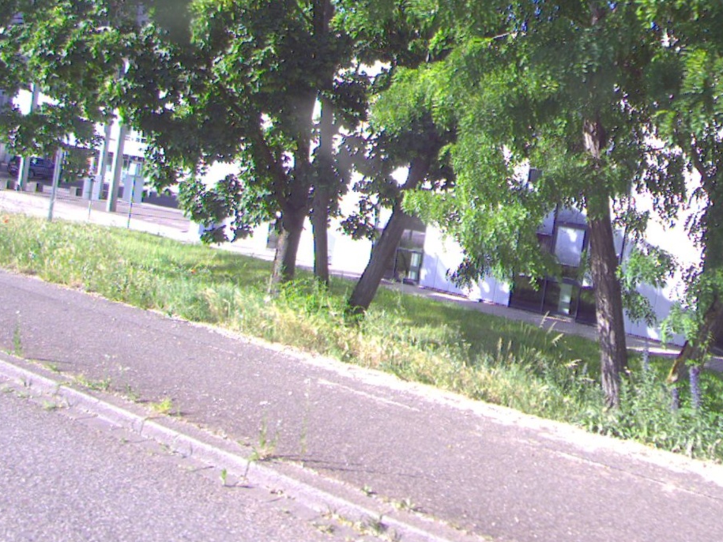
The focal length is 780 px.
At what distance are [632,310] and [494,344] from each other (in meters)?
7.61

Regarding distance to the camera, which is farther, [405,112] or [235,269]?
[235,269]

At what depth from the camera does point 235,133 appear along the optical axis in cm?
1222

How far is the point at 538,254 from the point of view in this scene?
7565 millimetres

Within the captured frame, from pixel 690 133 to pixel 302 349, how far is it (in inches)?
192

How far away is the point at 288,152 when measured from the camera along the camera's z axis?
47.2ft

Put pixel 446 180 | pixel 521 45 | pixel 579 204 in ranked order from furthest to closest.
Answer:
pixel 446 180 → pixel 579 204 → pixel 521 45

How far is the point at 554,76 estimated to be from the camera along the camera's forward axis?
15.7ft

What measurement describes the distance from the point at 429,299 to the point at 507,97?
16.3m

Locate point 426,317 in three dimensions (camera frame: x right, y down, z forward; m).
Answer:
(1.61, 1.09, 19.19)

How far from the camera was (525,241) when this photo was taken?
756 cm

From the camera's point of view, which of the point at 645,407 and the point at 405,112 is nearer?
the point at 405,112

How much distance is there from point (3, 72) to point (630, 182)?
1905cm

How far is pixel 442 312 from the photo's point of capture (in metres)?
20.4

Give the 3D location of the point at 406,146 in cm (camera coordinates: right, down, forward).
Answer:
(61, -158, 1029)

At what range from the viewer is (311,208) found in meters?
13.7

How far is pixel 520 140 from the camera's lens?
6331 mm

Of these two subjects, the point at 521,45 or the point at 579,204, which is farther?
the point at 579,204

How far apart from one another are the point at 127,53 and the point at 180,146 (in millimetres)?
1267

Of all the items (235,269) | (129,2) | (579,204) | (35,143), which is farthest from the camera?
(235,269)

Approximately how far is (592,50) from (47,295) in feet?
25.7

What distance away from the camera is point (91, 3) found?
1104 centimetres

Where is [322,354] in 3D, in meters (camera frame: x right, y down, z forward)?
(-0.37, 0.83, 8.38)
